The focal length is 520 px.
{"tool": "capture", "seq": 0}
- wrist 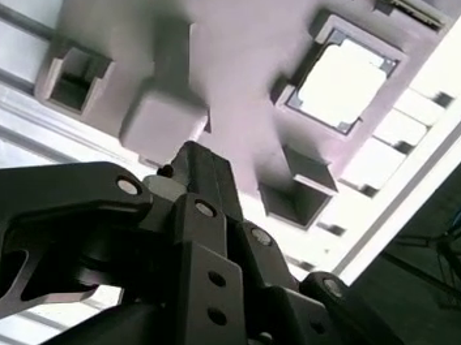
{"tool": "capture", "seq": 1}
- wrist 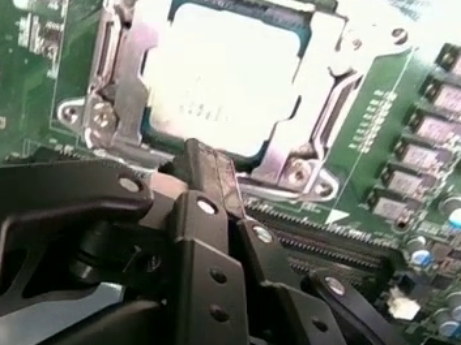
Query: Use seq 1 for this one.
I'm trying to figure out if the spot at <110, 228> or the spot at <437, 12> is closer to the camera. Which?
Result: The spot at <110, 228>
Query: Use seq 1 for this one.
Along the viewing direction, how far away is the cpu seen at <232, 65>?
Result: 164 mm
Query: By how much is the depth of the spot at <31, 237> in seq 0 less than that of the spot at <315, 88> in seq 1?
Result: 75 mm
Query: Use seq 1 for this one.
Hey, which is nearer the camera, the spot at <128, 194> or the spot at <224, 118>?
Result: The spot at <128, 194>
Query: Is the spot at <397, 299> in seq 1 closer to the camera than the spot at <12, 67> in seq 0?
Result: Yes
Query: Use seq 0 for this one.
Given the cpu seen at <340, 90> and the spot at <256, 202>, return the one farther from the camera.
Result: The spot at <256, 202>
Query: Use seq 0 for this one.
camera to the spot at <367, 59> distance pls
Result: 330 mm
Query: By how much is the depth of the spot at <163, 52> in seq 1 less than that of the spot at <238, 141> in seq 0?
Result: 200 mm
